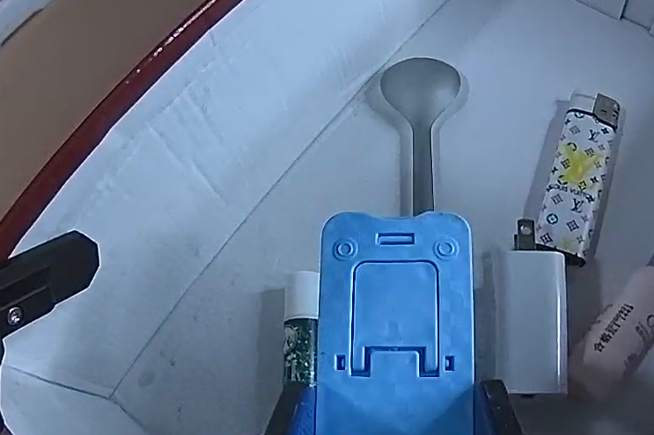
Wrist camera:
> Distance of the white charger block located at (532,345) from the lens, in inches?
6.3 inches
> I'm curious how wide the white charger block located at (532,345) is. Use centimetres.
2.2 centimetres
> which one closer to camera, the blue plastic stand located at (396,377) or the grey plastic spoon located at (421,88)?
The blue plastic stand
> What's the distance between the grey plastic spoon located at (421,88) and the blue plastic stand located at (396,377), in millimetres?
157 millimetres
